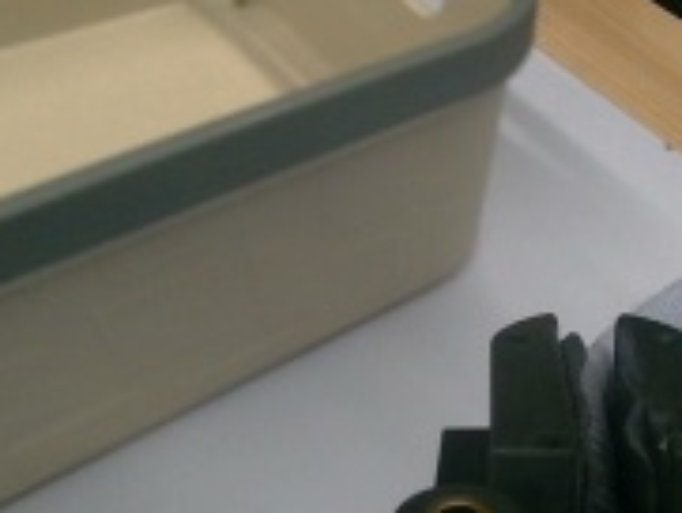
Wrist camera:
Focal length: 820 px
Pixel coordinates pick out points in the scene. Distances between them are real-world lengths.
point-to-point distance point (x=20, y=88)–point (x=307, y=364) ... 155 millimeters
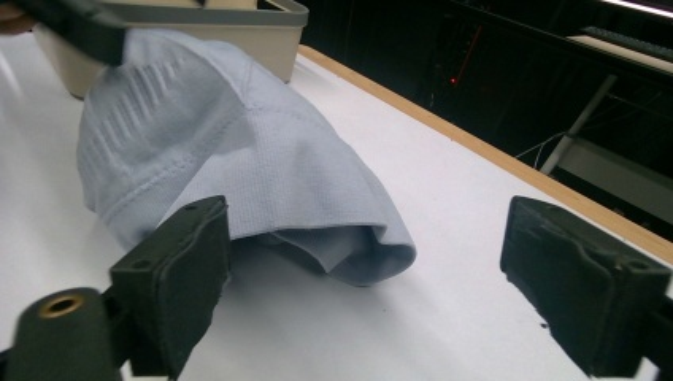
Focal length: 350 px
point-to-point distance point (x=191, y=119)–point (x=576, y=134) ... 1669 millimeters
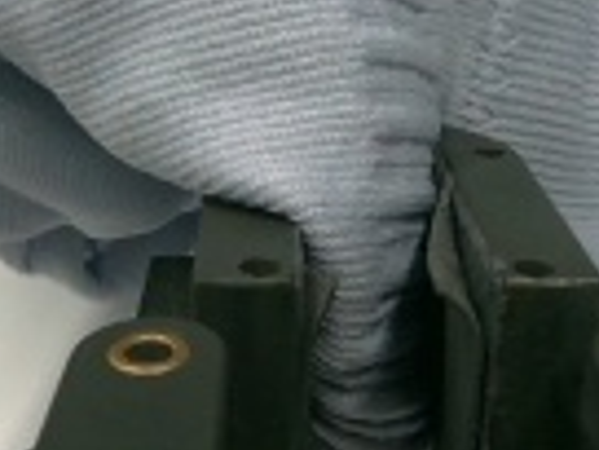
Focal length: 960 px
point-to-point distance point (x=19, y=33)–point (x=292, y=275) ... 40 millimeters
